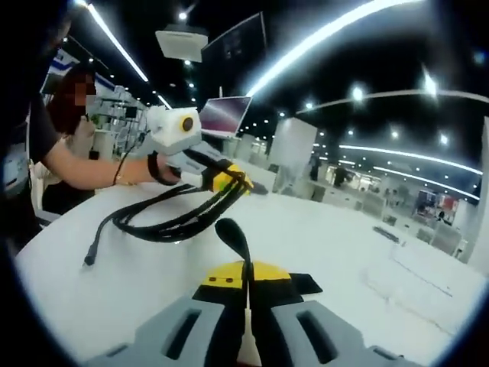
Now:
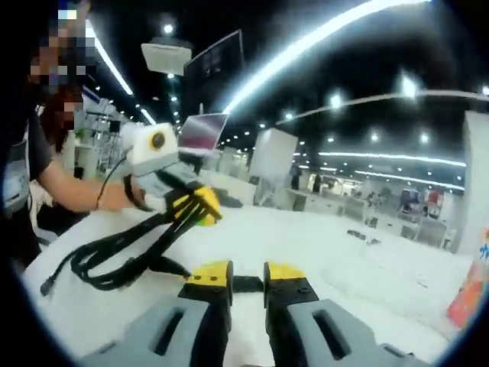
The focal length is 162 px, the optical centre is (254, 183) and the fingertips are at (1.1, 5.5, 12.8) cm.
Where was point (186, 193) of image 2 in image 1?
[220, 170]
